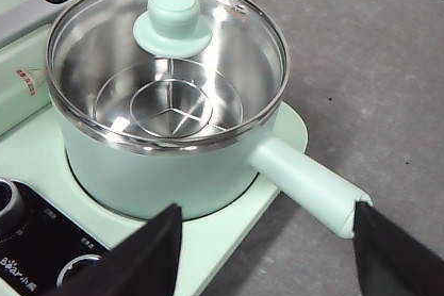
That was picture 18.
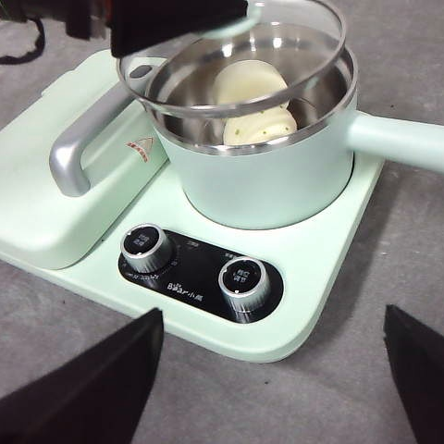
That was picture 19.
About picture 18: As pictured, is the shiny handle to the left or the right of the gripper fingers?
right
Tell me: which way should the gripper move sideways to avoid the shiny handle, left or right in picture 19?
left
